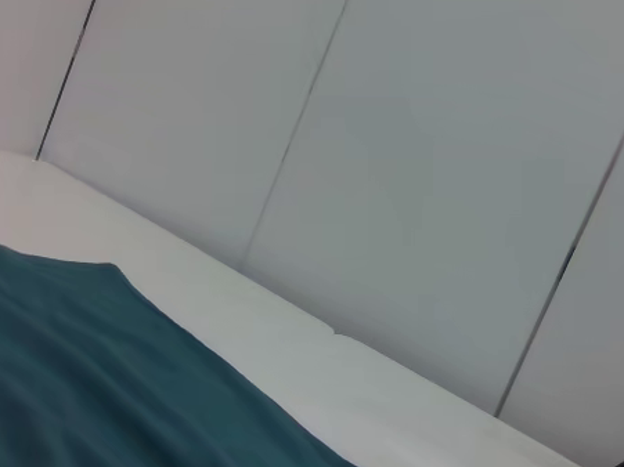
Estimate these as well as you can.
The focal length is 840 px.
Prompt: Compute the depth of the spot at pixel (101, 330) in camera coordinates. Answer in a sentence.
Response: The estimated depth of the spot at pixel (101, 330) from the camera is 66cm.

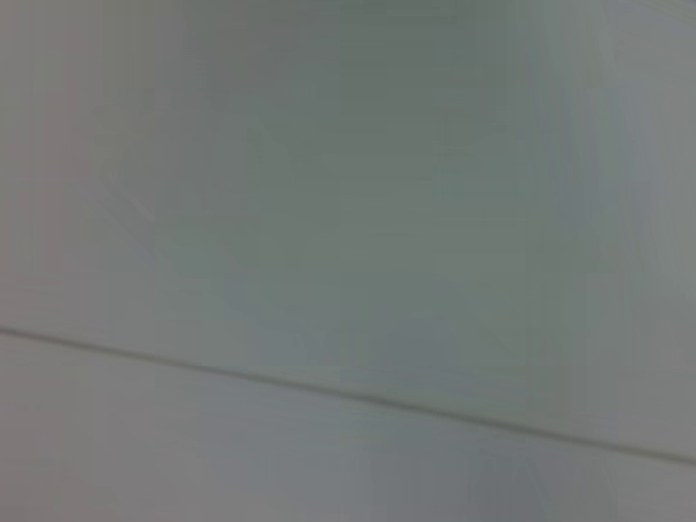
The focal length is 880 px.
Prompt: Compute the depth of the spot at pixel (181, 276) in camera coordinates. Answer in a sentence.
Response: The estimated depth of the spot at pixel (181, 276) from the camera is 36cm.

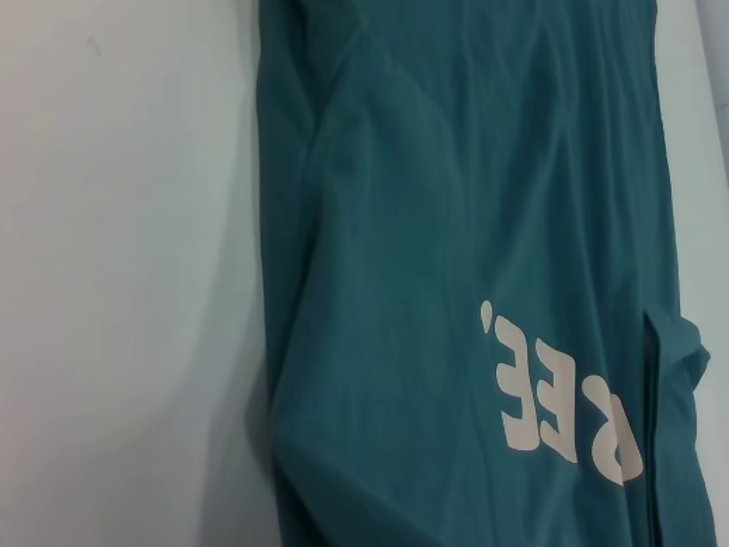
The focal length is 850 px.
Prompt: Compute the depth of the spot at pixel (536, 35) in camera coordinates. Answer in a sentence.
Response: The estimated depth of the spot at pixel (536, 35) from the camera is 47cm.

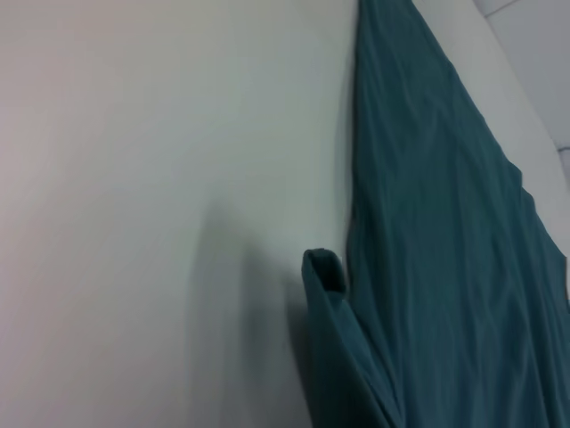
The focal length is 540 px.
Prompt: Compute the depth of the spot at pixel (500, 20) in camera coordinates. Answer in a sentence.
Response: The estimated depth of the spot at pixel (500, 20) from the camera is 94cm.

